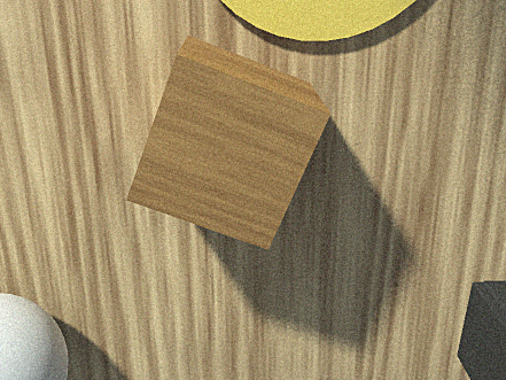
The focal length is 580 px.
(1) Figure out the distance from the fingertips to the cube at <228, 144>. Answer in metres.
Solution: 0.093 m
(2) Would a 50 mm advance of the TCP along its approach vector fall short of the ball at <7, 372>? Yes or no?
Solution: yes
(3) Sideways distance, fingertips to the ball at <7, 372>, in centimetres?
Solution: left by 7.3 cm
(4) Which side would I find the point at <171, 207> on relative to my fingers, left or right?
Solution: left
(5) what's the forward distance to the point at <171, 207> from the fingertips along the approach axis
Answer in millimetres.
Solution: 92 mm
